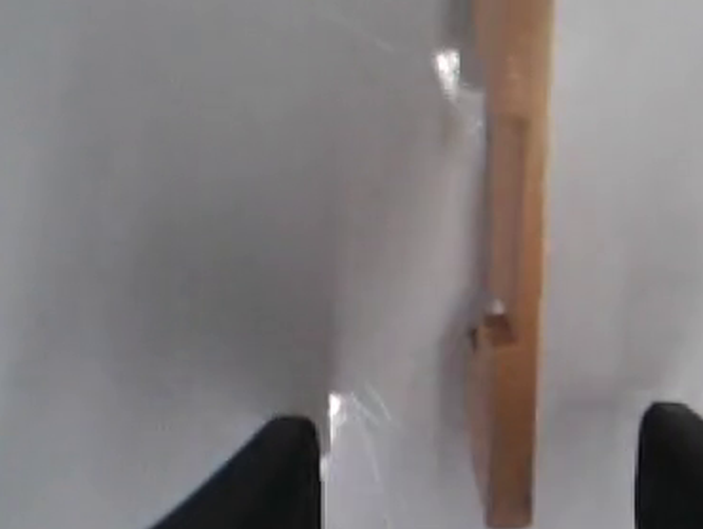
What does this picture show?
A blurry close-up of a long orange-brown bar with a recessed slot, against a pale grey, partly shiny surface, with two black gripper fingers at the bottom.
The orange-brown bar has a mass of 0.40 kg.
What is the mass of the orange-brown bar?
The orange-brown bar has a mass of 0.40 kg.
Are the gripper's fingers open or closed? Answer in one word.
Open
Can you tell if the surface at x=679, y=259 is more than 10 centimetres away from the camera? Return a boolean.
True
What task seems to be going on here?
The gripper seems to be lining up to grasp the orange-brown bar.
Depth to the point at x=124, y=128, please. (in centimeters) No need to be exact.
12 centimetres.
Roughly how far is the surface at x=18, y=269 from the surface at x=204, y=168 in the actual scene (centimeters)? No need to be exact.
3 centimetres.
How far off is the surface at x=18, y=269 from whoever took this picture (centimeters)? No need to be exact.
13 centimetres.
